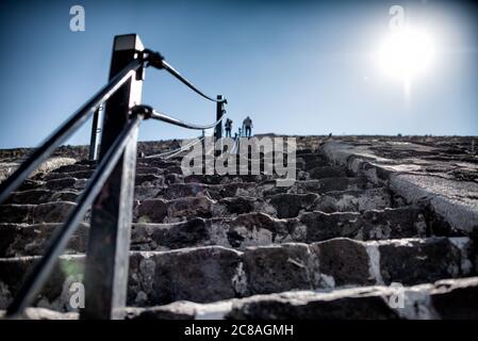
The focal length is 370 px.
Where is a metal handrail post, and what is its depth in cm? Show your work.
Pixel: (114, 198)
Endpoints: (101, 318), (129, 34)
Apparent size = sqrt((129 - 101)^2 + (318 - 34)^2) = 285 px
Physical size: about 95.0 cm
Distance = focal length * physical size / apparent size = 370 * 95.0 / 285 = 123.3 cm
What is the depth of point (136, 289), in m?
1.657
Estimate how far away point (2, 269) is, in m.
1.721
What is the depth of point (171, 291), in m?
1.651
